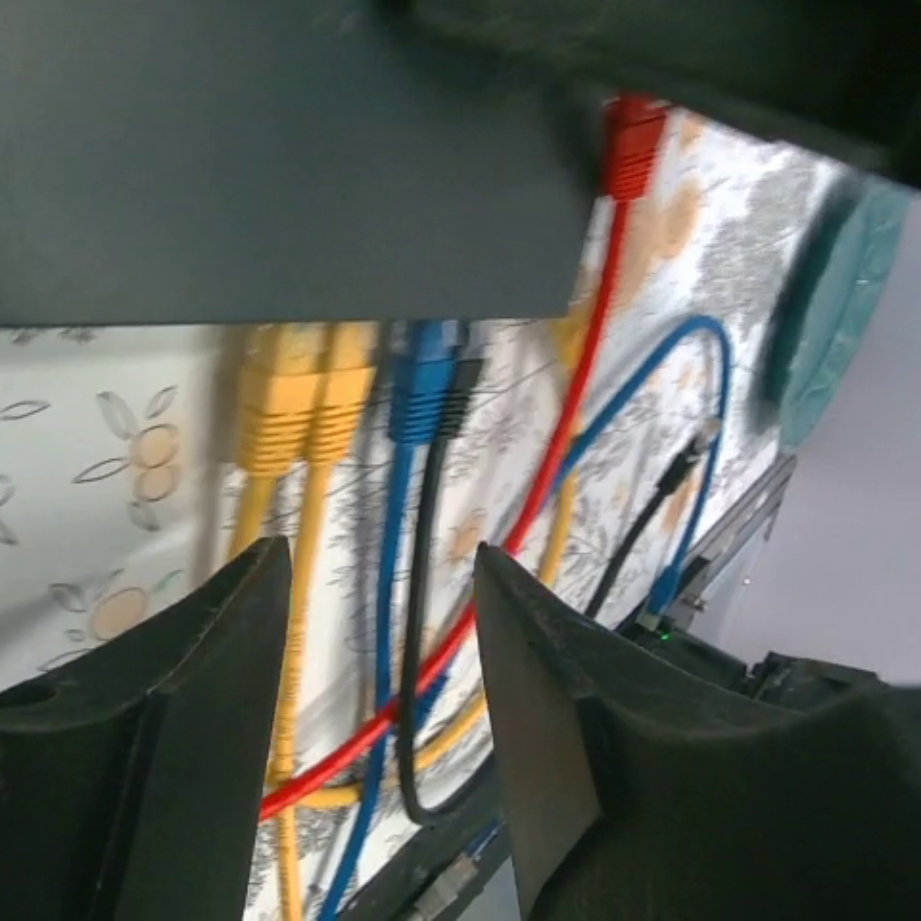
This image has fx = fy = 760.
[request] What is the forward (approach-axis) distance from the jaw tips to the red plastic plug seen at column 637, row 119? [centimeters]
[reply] About 8.4 cm.
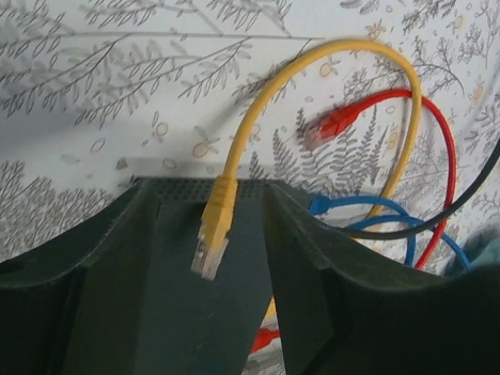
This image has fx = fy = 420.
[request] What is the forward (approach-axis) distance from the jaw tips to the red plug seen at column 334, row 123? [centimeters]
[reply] About 8.2 cm.
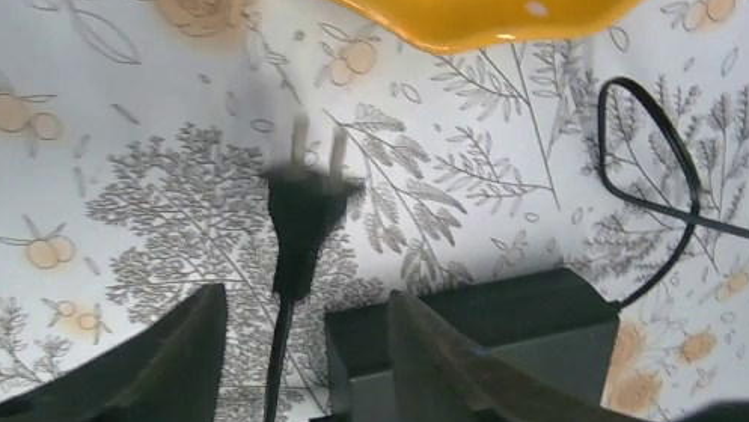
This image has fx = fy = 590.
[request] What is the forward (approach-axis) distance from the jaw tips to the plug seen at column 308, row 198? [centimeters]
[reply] About 5.1 cm.
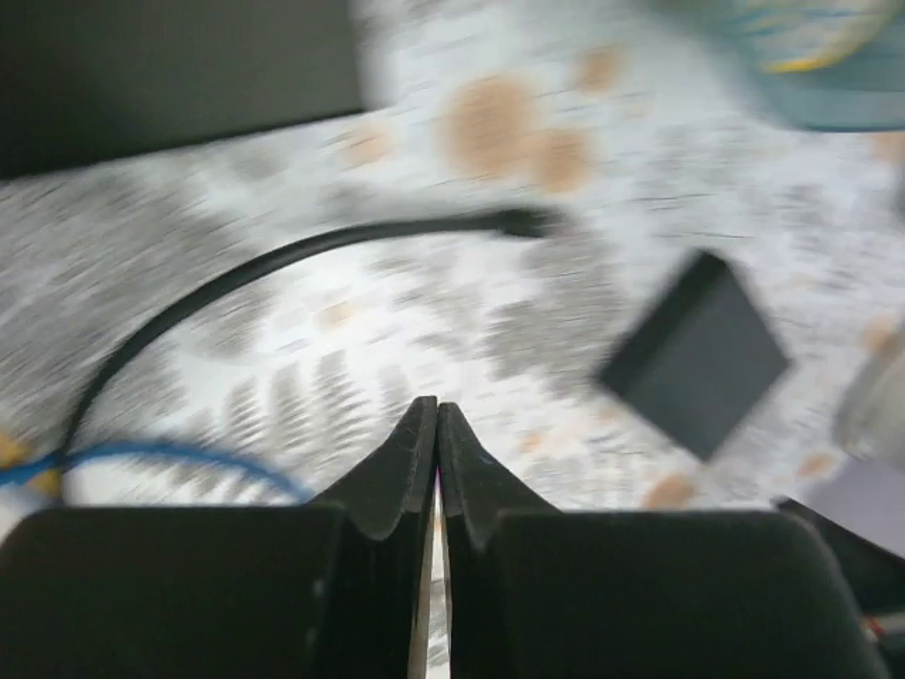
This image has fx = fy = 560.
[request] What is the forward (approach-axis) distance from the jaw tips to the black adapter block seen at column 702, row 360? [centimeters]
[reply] About 12.6 cm.
